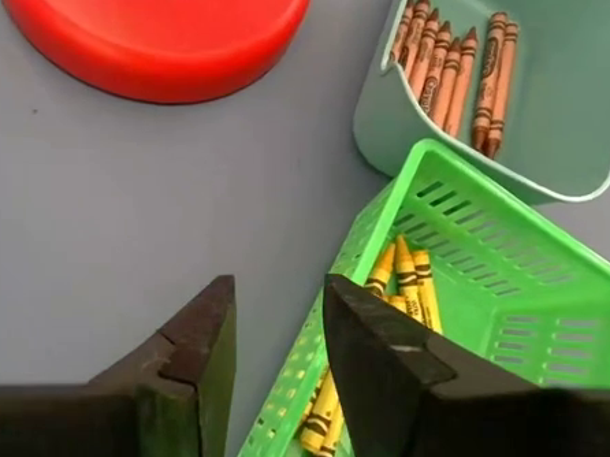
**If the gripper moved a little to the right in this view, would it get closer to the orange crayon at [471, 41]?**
Yes

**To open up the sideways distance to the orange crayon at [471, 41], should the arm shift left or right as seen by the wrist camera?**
Left

